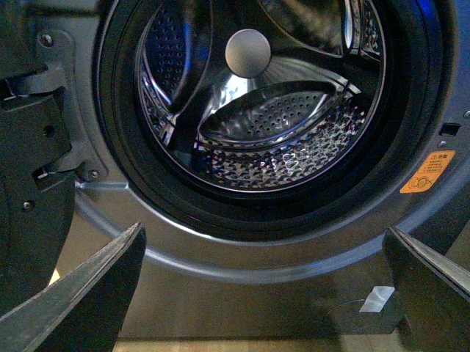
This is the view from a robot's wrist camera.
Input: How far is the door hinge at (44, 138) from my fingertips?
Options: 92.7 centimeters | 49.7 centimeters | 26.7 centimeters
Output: 26.7 centimeters
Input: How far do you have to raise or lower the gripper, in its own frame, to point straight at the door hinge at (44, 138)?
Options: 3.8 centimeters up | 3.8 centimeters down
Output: 3.8 centimeters down
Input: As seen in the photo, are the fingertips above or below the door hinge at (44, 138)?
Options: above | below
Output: below
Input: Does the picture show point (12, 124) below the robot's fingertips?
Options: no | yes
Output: no
